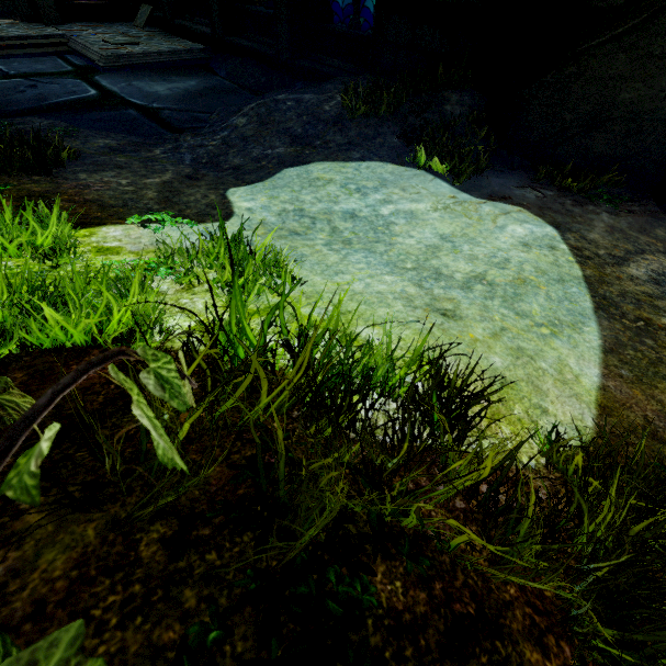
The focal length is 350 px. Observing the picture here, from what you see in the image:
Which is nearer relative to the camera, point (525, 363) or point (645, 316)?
point (525, 363)

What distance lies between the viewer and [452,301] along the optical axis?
2.82m

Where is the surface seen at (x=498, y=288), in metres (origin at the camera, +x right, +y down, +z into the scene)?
(1.45, -0.40, 3.04)

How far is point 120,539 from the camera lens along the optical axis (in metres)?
0.85

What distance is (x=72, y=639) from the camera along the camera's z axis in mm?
473

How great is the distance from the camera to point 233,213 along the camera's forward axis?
13.7 ft

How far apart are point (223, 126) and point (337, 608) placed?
7709mm

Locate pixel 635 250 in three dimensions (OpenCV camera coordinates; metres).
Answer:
(3.52, -0.96, 4.00)

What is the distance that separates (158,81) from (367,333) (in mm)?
10689

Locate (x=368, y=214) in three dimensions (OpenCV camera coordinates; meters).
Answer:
(0.45, -1.52, 4.48)

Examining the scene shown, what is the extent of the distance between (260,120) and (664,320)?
265 inches

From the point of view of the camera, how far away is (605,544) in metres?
1.08

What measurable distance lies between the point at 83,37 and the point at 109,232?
42.0ft

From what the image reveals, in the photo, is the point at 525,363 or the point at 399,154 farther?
the point at 399,154

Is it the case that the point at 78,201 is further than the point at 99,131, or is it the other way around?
the point at 99,131

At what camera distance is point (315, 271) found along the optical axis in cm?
321

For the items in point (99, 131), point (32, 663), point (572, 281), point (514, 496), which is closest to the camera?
point (32, 663)

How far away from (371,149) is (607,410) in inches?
204

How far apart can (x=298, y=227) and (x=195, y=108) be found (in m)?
6.08

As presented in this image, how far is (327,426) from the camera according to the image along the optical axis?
1.32 metres

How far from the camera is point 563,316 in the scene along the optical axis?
281 centimetres

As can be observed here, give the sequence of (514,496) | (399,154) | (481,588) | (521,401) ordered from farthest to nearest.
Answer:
1. (399,154)
2. (521,401)
3. (514,496)
4. (481,588)

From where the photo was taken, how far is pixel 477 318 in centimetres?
263
